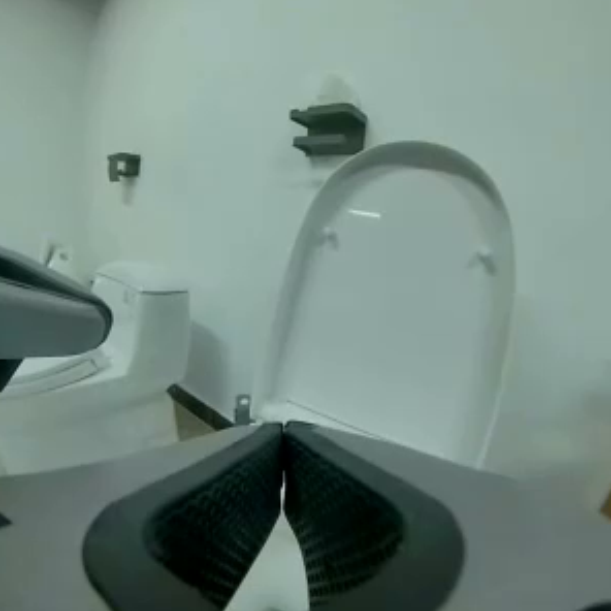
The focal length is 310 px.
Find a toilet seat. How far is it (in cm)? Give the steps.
Location: (399, 300)
Edges: (288, 266), (511, 317)
Size in pixels = sqrt((511 - 288)^2 + (317 - 266)^2) = 229 px
Physical size ≈ 37.4 cm
Depth = focal length * physical size / size in pixels = 310 * 37.4 / 229 = 50.6 cm
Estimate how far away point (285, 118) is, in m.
0.922
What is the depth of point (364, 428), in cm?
49.1
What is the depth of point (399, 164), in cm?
50.7
